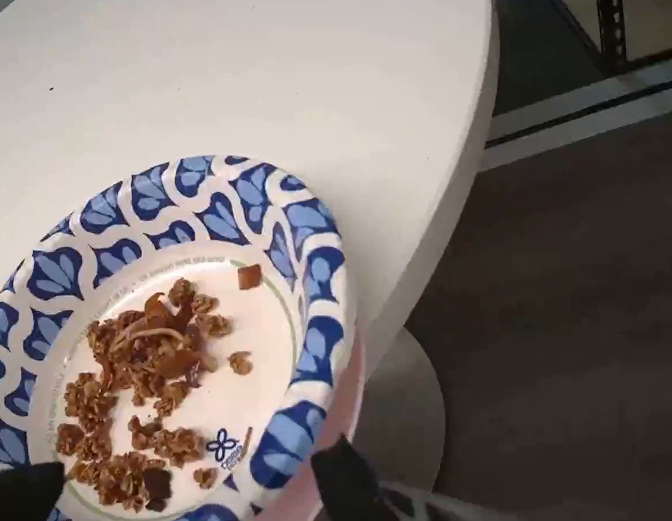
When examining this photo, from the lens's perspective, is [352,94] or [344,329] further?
[352,94]

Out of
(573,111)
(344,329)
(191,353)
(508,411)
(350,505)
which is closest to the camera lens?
(350,505)

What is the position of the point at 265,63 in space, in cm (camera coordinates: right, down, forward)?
(-4.0, -12.2, 35.0)

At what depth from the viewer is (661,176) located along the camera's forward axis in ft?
3.437

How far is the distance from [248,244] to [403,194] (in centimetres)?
6.8

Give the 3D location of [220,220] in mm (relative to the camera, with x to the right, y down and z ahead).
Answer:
(-48, -19, 241)

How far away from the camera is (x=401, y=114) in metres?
0.275

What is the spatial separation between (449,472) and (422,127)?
0.730m

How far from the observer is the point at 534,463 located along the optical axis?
0.842 m

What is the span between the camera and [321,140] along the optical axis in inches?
11.32

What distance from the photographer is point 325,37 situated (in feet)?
1.115

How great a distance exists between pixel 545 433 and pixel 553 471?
5.7 centimetres

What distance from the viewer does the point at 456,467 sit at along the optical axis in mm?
873

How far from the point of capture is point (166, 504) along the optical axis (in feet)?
0.619

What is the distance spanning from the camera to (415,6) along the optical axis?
0.323m

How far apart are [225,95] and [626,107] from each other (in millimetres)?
1035

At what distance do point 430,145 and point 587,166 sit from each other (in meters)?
0.963

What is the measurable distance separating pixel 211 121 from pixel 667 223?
904 millimetres

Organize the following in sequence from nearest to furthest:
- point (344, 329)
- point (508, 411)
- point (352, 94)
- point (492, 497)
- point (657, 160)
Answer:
1. point (344, 329)
2. point (352, 94)
3. point (492, 497)
4. point (508, 411)
5. point (657, 160)

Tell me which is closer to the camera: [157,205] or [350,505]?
[350,505]

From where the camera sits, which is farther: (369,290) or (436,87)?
(436,87)

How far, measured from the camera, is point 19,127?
1.533 feet

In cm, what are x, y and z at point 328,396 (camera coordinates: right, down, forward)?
(-0.1, 3.6, 15.4)
